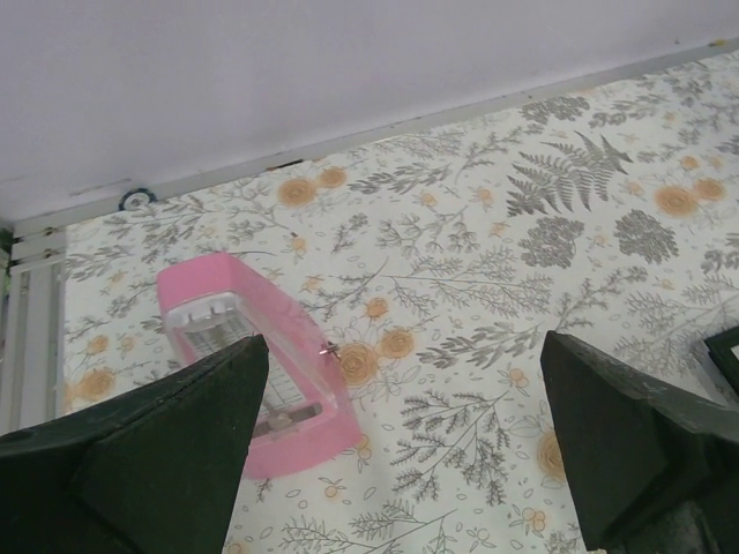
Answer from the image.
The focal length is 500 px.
How far from the pink plastic box near x=293, y=390 is the surface at x=674, y=302?
Straight line: 0.341 meters.
How far is the surface at x=734, y=121 beyond the surface at x=344, y=519 as seen from the camera?
It's 0.155 meters deeper.
Which one is closer up, the surface at x=643, y=37 or the pink plastic box near x=293, y=390?
Looks like the pink plastic box near x=293, y=390.
For the log: distance between the surface at x=23, y=246 and the surface at x=734, y=121?
The distance is about 0.778 meters.
